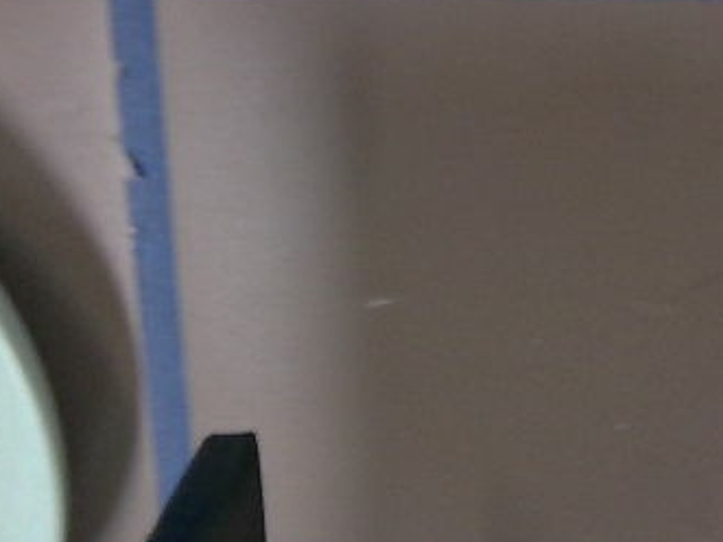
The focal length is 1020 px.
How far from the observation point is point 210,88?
0.212 metres

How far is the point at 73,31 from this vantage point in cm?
21.3

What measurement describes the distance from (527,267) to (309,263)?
47 mm

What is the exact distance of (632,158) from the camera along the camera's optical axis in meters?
0.200

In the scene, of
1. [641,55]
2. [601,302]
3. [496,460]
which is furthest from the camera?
[496,460]

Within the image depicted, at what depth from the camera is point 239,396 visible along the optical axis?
0.798 ft

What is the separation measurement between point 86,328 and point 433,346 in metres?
0.079

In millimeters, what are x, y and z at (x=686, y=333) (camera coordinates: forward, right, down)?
(214, 70, 14)

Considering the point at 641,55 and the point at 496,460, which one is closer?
the point at 641,55

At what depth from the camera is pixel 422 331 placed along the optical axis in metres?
0.227

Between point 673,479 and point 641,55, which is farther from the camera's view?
point 673,479

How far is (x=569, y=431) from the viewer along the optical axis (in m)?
0.230

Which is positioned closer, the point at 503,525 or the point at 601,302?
the point at 601,302

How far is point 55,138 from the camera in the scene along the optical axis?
0.733 feet

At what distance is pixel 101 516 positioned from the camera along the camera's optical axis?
0.872 ft

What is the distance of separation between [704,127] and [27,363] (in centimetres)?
14.6

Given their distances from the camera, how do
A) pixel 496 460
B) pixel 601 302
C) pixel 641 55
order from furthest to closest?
pixel 496 460 > pixel 601 302 > pixel 641 55

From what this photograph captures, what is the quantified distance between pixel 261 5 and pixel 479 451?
111 millimetres

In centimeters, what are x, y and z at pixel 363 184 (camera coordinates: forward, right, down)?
(21.5, 0.1, -1.8)

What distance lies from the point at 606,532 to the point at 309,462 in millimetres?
72

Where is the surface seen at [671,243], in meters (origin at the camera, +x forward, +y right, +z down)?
(0.206, 0.064, -0.005)

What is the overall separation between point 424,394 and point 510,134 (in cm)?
6.5

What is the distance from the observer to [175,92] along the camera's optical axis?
0.702ft
